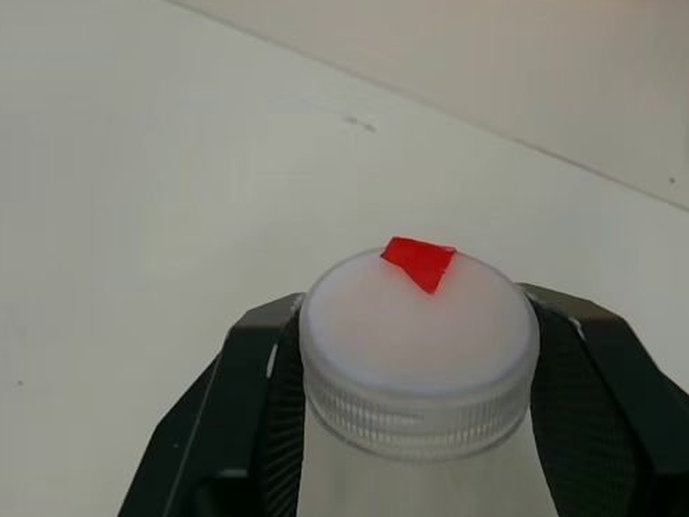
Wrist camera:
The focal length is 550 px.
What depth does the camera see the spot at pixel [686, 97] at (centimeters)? ~22.2 cm.
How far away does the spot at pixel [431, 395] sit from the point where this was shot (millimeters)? ~72 mm.
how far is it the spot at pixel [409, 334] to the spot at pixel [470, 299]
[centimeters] ~1.2 cm.
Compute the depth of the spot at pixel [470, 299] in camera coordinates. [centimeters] ~8.4 cm.
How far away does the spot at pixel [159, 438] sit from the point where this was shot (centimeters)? ~6.4 cm.
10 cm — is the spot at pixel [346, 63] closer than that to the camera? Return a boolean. False
